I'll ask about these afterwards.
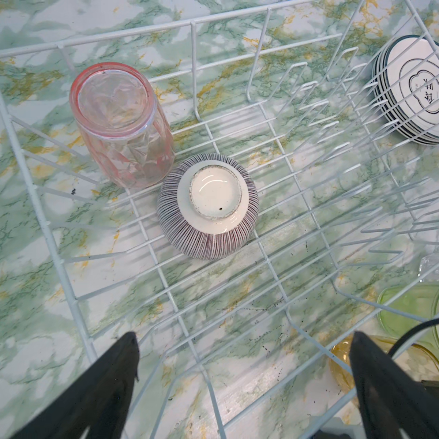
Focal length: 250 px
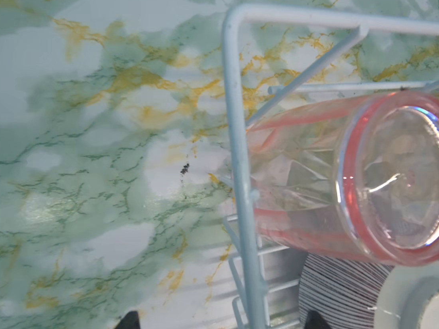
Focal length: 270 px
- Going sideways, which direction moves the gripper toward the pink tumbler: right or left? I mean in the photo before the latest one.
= left
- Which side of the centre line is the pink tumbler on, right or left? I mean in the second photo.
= right
